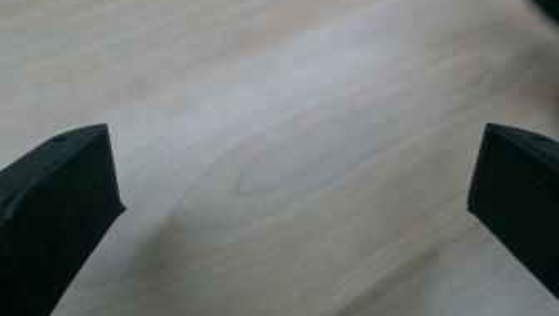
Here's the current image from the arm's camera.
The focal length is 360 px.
If I'm looking through this camera, how far away is pixel (405,62)? Answer in centimeters. A rough figure will do. Answer in a sentence. Answer: The camera sees pixel (405,62) at a depth of 14 centimetres.
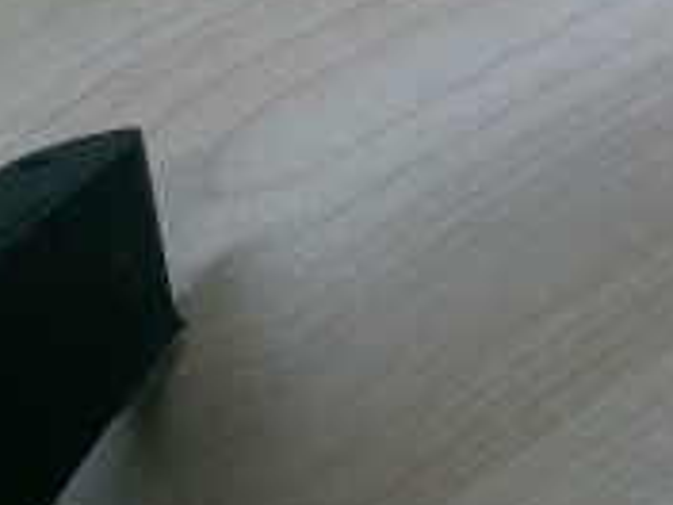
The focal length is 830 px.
If I'm looking through this camera, how far away is pixel (502,116)? Answer in centimeters. A rough figure will do. Answer in a sentence. Answer: The camera sees pixel (502,116) at a depth of 11 centimetres.
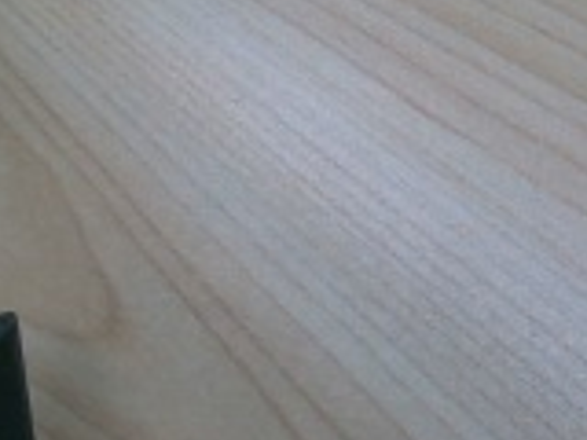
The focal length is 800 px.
If I'm looking through this camera, how far away is pixel (49,427)? Answer in centimeters. A rough figure will do. Answer in a sentence. Answer: The camera sees pixel (49,427) at a depth of 11 centimetres.
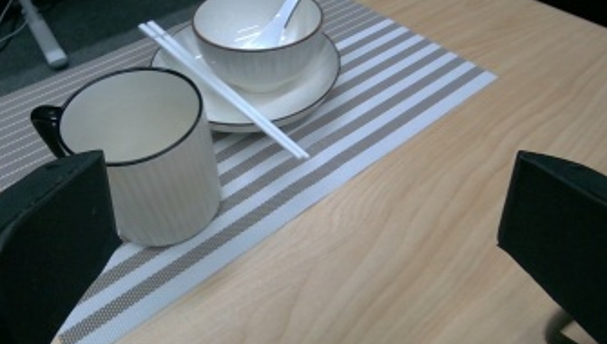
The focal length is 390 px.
If I'm looking through this camera, how far away is pixel (377,86)? Answer in centimeters. A rough figure will do. Answer in a sentence. Answer: The camera sees pixel (377,86) at a depth of 40 centimetres.
